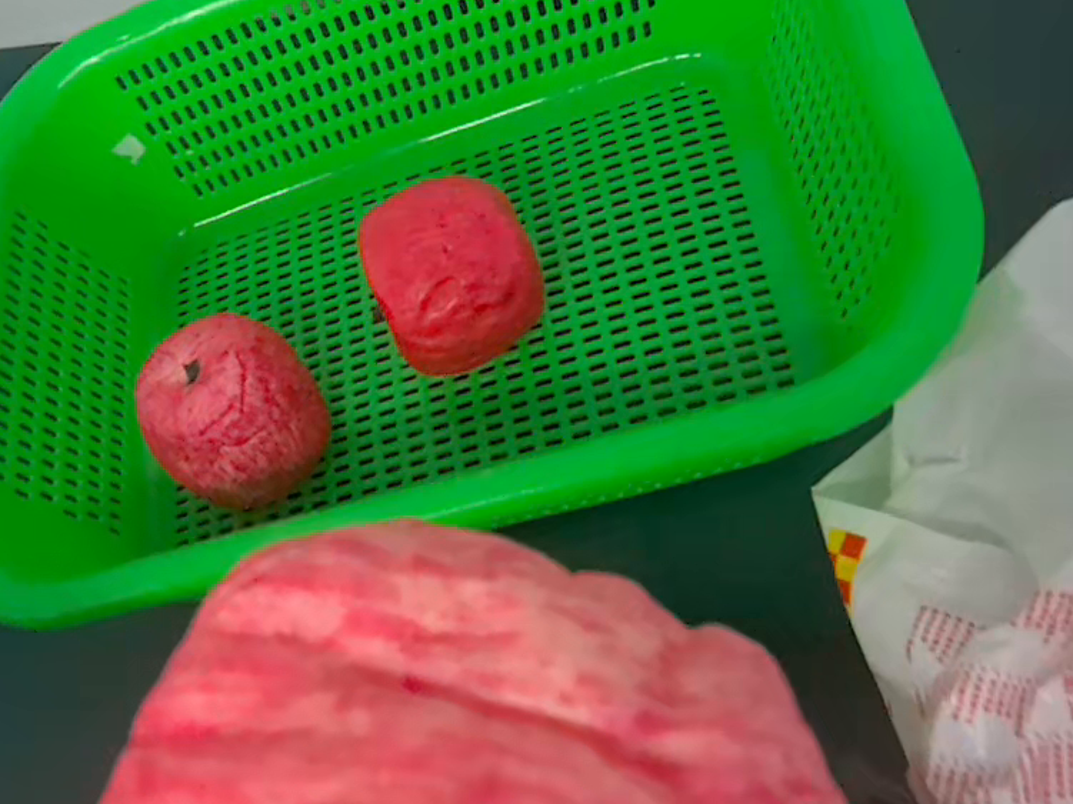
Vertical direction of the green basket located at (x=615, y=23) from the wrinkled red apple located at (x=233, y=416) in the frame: up
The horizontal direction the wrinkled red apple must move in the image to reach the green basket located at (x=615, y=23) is right.
